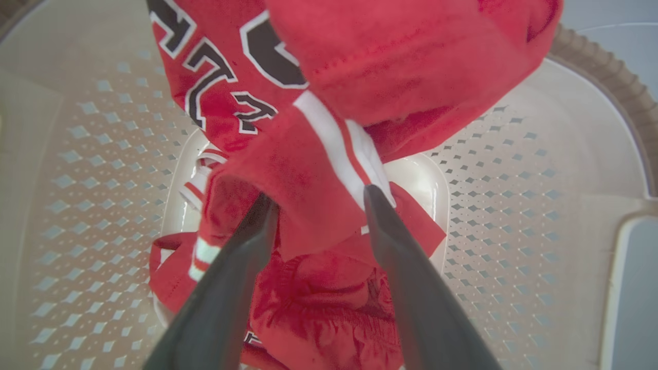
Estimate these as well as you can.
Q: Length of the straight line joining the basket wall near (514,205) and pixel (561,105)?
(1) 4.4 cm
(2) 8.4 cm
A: 2
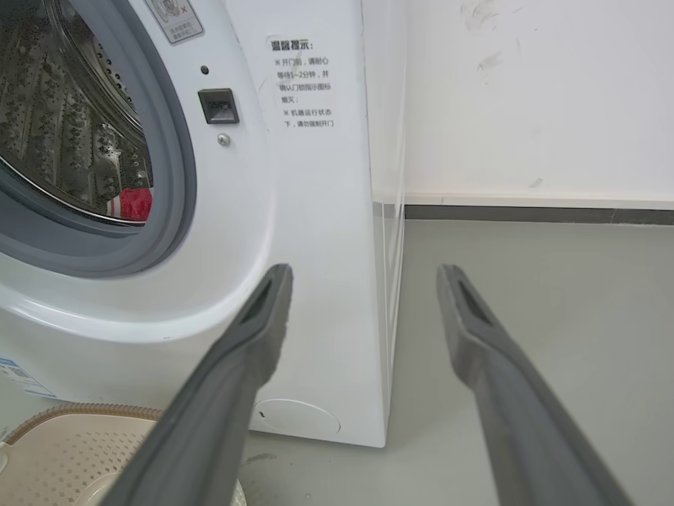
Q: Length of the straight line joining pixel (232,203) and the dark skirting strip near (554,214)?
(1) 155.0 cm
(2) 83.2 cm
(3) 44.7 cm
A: 2
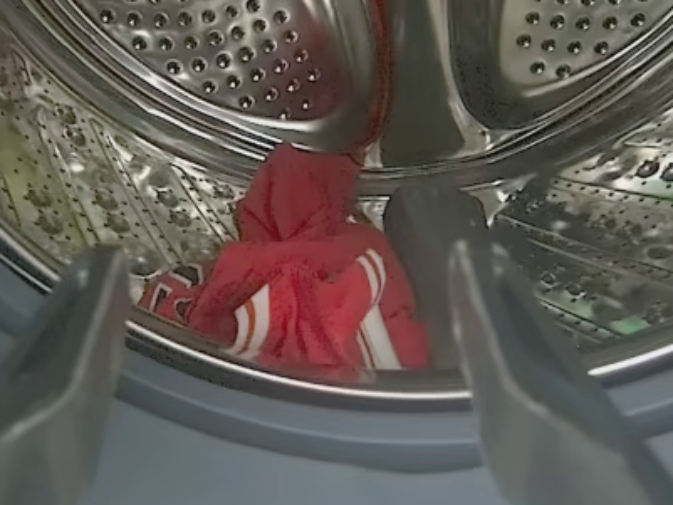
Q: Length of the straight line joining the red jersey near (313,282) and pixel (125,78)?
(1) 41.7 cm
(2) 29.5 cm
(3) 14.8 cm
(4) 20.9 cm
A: 2
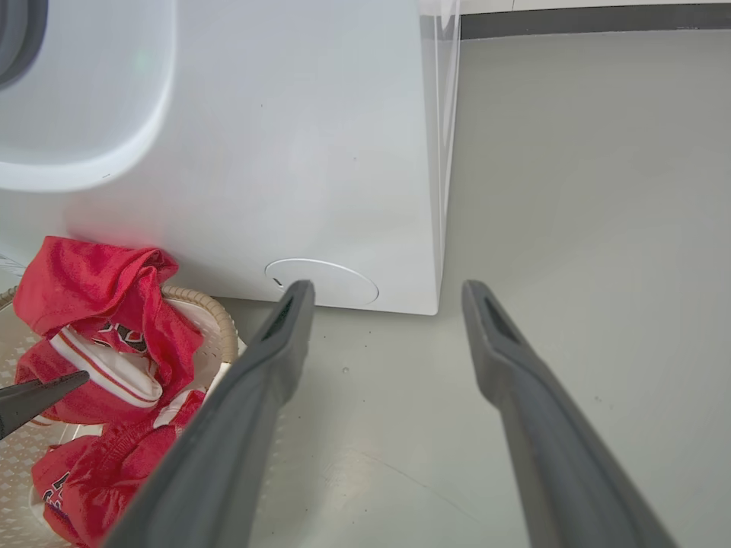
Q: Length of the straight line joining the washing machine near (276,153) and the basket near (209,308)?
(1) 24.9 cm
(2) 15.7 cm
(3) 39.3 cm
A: 2
